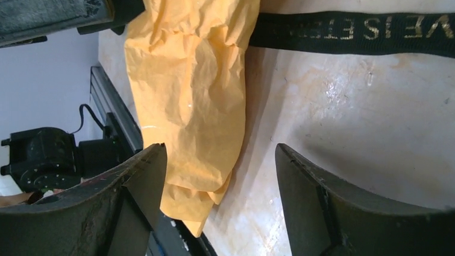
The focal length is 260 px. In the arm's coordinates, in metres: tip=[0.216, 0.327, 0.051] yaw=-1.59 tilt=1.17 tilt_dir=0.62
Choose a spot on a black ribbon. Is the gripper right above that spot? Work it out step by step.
Black ribbon: pixel (443, 35)
Spot straight below the gripper: (268, 143)
Gap right in the image ≈ 0.092 m
Gap up in the image ≈ 0.051 m
Image right, in the arm's axes = (cos(yaw), sin(yaw)) = (cos(-1.59), sin(-1.59)) = (-0.019, -1.000)
Image up, in the arm's axes = (-sin(yaw), cos(yaw)) = (1.000, -0.019)
Move = gap right × image right + gap up × image up = 0.092 × (-0.019, -1.000) + 0.051 × (1.000, -0.019) = (0.049, -0.093) m
New position = tip + move = (0.216, 0.327) + (0.049, -0.093) = (0.265, 0.234) m
Length of the move = √(0.049² + (-0.093)²) = 0.105 m
Lined up (within 0.02 m)? 0.105 ≥ 0.02, so no
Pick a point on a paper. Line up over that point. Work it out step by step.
Paper: pixel (187, 37)
Spot straight below the gripper: (268, 143)
Gap right in the image ≈ -0.015 m
Gap up in the image ≈ 0.065 m
Image right, in the arm's axes = (cos(yaw), sin(yaw)) = (cos(-1.59), sin(-1.59)) = (-0.019, -1.000)
Image up, in the arm's axes = (-sin(yaw), cos(yaw)) = (1.000, -0.019)
Move = gap right × image right + gap up × image up = -0.015 × (-0.019, -1.000) + 0.065 × (1.000, -0.019) = (0.065, 0.014) m
New position = tip + move = (0.216, 0.327) + (0.065, 0.014) = (0.281, 0.341) m
Length of the move = √(0.065² + 0.014²) = 0.066 m
Lined up before moving (within 0.02 m)? 0.066 ≥ 0.02, so no
